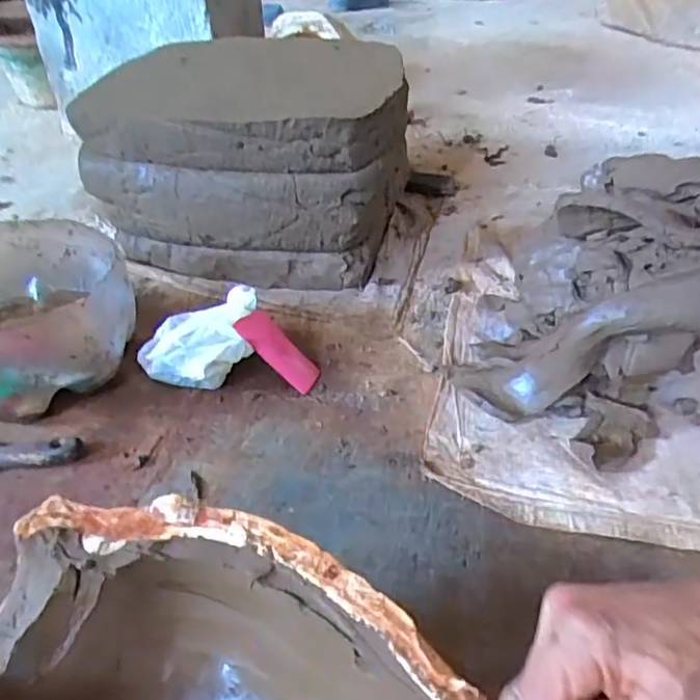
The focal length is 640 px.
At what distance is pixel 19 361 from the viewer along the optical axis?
2.083 ft

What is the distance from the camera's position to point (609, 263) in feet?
1.955

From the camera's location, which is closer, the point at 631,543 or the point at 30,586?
the point at 30,586

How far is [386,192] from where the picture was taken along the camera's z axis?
31.49 inches

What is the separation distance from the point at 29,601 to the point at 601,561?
43.7 centimetres

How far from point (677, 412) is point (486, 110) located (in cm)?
99.0

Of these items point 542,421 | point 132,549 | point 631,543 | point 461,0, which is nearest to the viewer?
point 132,549

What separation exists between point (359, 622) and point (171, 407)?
39.9 centimetres

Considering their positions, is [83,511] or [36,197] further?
[36,197]

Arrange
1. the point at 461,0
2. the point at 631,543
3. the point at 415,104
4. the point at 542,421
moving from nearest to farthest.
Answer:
the point at 631,543 < the point at 542,421 < the point at 415,104 < the point at 461,0

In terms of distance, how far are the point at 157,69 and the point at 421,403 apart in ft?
2.089

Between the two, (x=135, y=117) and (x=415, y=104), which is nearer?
(x=135, y=117)

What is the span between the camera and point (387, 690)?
1.150 ft

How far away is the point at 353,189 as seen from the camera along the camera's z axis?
30.30 inches

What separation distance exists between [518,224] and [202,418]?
57.5 centimetres

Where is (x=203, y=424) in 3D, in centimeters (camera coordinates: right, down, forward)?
(-15.6, 7.9, 67.5)

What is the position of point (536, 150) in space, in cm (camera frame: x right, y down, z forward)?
(35.5, -38.0, 121.2)

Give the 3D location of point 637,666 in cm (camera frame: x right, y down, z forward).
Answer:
(12.6, 13.8, 27.9)

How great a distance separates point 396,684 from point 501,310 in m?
0.544

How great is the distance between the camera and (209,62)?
0.945 m

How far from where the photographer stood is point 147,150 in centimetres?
78.2

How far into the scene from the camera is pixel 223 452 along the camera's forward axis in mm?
643

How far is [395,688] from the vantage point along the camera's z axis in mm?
348
